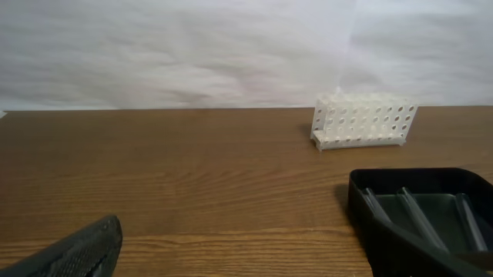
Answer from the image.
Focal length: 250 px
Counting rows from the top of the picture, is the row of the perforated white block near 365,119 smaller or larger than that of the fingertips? smaller
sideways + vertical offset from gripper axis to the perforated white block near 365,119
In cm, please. right: 21.5, down: 9.3
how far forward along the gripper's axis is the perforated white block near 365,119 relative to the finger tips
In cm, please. 35.5
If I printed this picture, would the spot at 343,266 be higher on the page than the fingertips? no
